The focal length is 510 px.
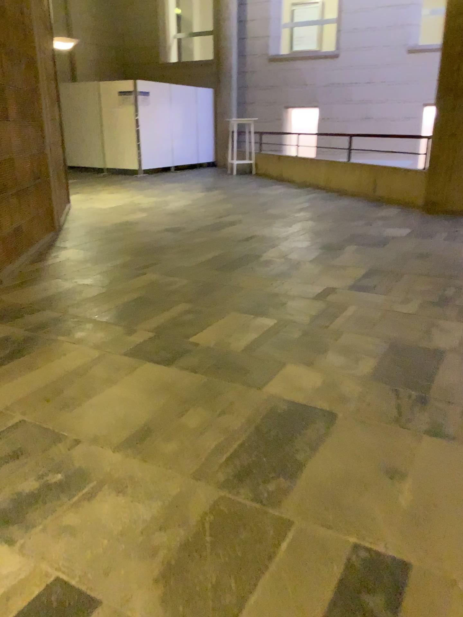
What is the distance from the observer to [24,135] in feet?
13.1

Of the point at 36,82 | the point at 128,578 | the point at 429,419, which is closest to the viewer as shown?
the point at 128,578

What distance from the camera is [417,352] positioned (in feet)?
8.08

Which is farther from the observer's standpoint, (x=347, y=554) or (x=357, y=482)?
(x=357, y=482)

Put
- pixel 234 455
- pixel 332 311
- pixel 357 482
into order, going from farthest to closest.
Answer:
pixel 332 311
pixel 234 455
pixel 357 482

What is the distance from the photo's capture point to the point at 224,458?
66.4 inches

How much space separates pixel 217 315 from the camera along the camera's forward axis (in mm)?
2939

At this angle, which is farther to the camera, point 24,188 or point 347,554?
point 24,188

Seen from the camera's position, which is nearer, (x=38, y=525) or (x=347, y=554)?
(x=347, y=554)

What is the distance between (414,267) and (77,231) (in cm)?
312

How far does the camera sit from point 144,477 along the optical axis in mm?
1595

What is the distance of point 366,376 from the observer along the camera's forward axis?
223 centimetres

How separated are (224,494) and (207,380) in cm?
72

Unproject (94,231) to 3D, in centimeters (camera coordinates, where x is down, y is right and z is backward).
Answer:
(-69, -133, -499)

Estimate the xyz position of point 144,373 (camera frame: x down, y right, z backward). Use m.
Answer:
(0.32, -0.38, -2.27)

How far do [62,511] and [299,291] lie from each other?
2216 millimetres

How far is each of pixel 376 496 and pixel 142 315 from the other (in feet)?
5.88

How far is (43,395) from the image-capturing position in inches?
82.4

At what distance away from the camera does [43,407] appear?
6.57ft

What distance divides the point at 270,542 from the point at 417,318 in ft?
6.21

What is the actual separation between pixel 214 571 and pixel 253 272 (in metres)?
2.69

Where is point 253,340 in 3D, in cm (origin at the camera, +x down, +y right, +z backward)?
(19, 12, -261)

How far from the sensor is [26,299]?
10.6 feet
